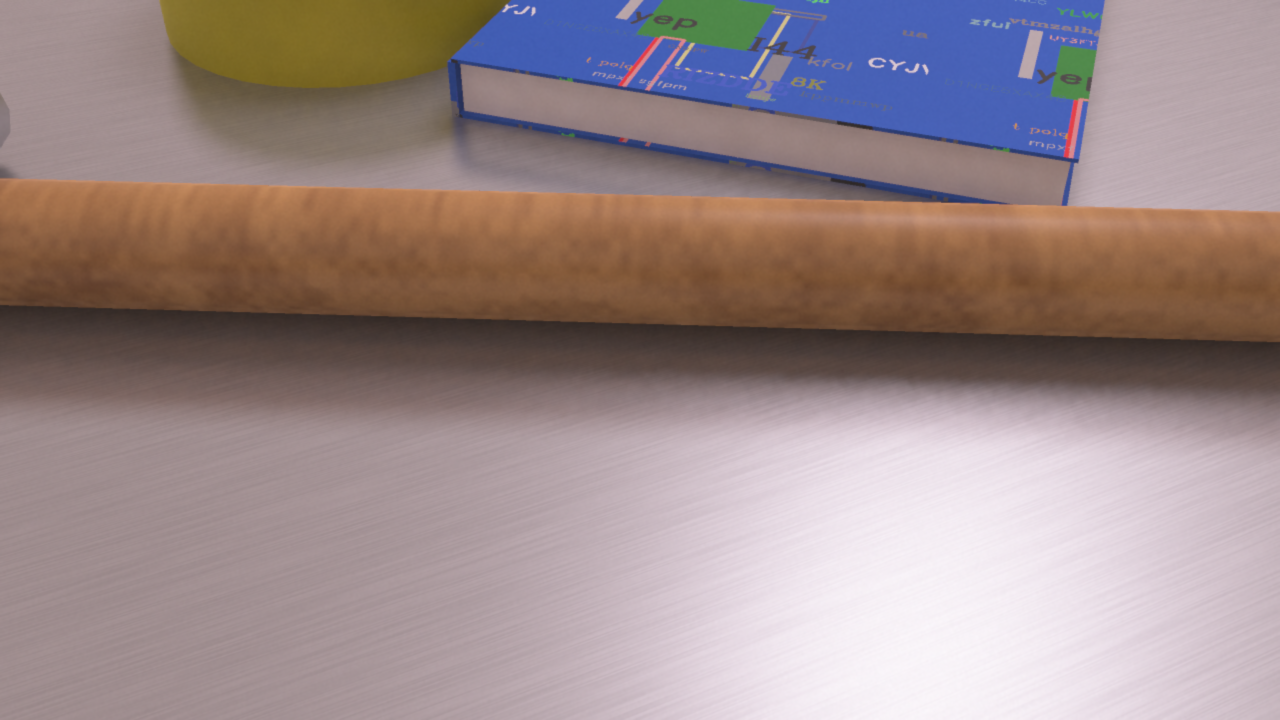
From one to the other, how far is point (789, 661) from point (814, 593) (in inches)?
0.56

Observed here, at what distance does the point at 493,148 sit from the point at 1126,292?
150 mm

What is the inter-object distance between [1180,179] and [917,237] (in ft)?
0.33

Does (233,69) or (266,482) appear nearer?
(266,482)

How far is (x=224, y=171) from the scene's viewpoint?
0.31 metres

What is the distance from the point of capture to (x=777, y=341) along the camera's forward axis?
25.7 cm

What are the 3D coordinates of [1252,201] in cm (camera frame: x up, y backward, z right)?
(3.6, -29.9, 13.9)

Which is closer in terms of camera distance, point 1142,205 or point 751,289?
point 751,289

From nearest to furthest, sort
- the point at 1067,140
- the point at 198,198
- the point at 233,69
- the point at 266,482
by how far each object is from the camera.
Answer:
the point at 266,482 < the point at 198,198 < the point at 1067,140 < the point at 233,69

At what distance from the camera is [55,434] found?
23.5 centimetres

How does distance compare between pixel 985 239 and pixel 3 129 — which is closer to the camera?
pixel 985 239

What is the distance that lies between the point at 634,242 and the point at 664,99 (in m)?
0.08

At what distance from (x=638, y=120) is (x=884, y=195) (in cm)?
6.1

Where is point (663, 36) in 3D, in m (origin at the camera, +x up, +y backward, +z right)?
(0.081, -0.330, 0.006)

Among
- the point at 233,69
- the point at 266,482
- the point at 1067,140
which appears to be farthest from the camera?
the point at 233,69

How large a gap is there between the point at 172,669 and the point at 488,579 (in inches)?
1.90

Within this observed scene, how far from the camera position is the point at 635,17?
339mm

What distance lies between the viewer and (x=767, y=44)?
1.072 ft

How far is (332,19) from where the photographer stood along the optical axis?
1.084 feet

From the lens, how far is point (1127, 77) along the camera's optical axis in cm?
34.8

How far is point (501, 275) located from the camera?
0.24 metres

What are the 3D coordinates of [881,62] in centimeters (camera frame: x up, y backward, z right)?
(7.2, -31.9, 5.8)

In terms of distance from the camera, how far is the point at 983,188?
11.65 inches
